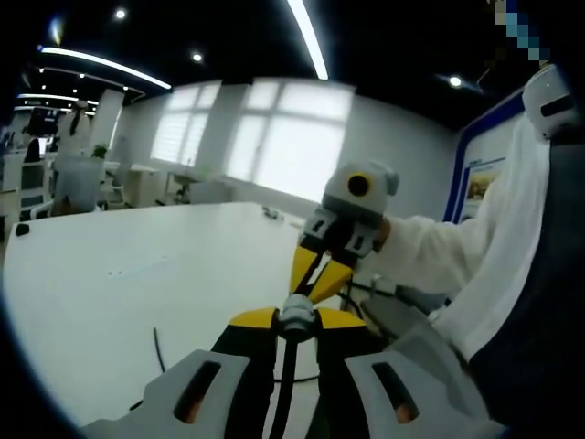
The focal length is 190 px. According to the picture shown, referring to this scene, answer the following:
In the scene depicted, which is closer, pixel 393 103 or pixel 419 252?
pixel 419 252

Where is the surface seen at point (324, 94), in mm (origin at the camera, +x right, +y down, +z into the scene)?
(405, -1758, 2264)

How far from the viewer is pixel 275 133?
2491 mm

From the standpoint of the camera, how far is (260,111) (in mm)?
2501

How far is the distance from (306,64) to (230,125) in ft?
4.908

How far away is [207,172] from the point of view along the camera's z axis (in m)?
2.798

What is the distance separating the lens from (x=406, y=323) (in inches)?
38.65

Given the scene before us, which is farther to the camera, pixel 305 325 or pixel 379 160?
pixel 379 160

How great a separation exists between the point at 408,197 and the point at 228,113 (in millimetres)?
2922

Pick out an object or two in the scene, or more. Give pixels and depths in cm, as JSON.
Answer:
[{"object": "gland", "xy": [297, 314], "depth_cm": 9.9}]

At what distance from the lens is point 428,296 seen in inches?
47.31

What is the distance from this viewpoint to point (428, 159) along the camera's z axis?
6.701 ft

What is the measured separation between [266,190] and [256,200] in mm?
206

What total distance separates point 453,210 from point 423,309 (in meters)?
1.507

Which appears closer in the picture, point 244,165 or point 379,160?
point 379,160

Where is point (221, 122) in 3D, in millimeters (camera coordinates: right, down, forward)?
(-1191, -1587, 2660)

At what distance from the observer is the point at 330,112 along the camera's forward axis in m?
2.287

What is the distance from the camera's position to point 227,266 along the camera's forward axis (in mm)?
669
